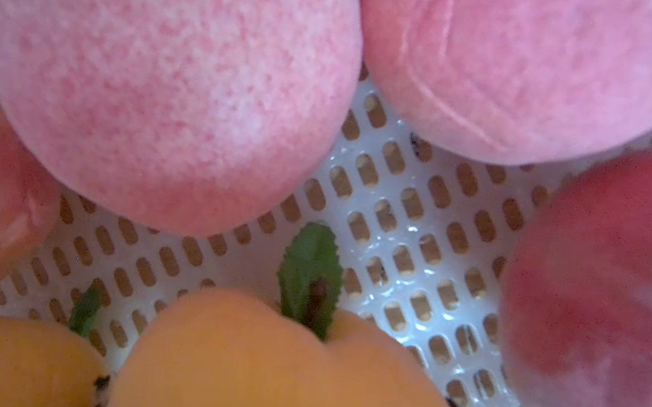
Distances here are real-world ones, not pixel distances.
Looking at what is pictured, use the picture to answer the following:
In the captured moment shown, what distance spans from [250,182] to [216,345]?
1.17 inches

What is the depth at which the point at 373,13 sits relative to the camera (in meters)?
0.08

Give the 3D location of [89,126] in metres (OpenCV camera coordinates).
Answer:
(-0.040, -0.012, 0.058)

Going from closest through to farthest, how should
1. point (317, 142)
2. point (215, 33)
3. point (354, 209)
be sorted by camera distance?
point (215, 33)
point (317, 142)
point (354, 209)

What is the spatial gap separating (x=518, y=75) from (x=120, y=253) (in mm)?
124

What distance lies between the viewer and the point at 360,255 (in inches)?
5.17

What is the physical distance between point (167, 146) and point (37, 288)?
4.24 inches

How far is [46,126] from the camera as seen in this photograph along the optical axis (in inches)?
2.31

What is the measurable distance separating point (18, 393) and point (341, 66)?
97 mm

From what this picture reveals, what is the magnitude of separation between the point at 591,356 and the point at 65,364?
0.12m

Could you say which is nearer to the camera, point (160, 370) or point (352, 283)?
point (160, 370)

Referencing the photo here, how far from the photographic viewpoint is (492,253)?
0.445ft

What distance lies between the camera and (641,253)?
0.08 m

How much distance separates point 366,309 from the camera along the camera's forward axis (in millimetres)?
133

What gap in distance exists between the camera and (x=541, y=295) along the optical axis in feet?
0.32

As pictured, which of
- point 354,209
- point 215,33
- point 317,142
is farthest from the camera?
point 354,209

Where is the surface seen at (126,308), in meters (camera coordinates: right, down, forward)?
(-0.072, 0.036, 0.125)

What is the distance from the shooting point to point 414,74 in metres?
0.08

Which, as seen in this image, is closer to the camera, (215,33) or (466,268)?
(215,33)

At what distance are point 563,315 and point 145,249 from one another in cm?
11.9

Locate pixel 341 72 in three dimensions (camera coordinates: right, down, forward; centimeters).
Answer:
(0.2, -2.4, 7.4)

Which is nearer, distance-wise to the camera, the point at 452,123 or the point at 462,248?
the point at 452,123

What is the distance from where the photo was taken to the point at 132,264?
0.12m
